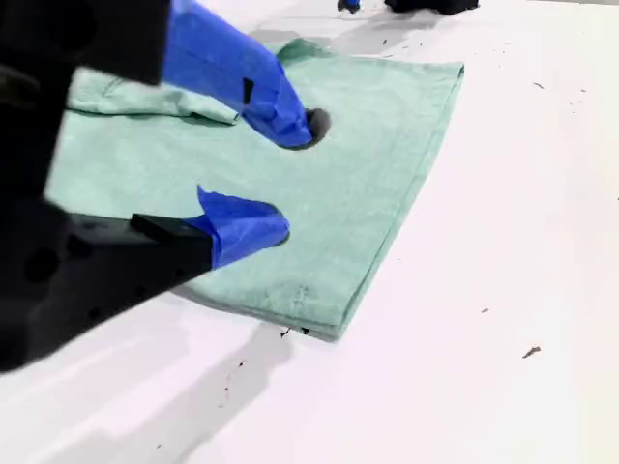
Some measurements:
Depth check: which is nearer the camera, the point at column 353, row 85 or the point at column 582, row 147? Answer in JSON.
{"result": "point at column 582, row 147"}

If I drew a straight line from the point at column 582, row 147 to the point at column 167, row 306, how long would it be? Measure in cm. Answer in JSON.
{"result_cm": 30.6}

The point at column 167, row 306 is how far from the camera? Measure in cm. Answer in JSON.
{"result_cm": 23.0}

Let me know the depth of the point at column 170, row 337. Measure in cm. Answer in JSON.
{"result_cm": 21.9}

The point at column 427, row 48 and the point at column 363, row 224: which one is nearer to the camera? Answer in JSON.
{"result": "point at column 363, row 224"}

